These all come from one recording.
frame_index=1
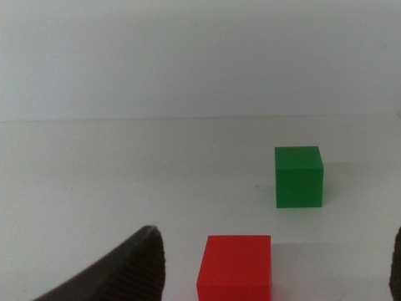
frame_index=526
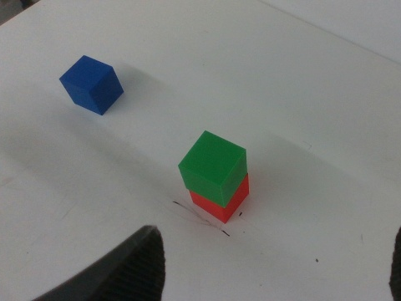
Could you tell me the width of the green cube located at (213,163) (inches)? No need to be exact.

3 inches

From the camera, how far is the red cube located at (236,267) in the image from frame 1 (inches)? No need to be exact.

11 inches

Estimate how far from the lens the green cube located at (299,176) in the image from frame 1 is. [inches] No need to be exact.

16 inches

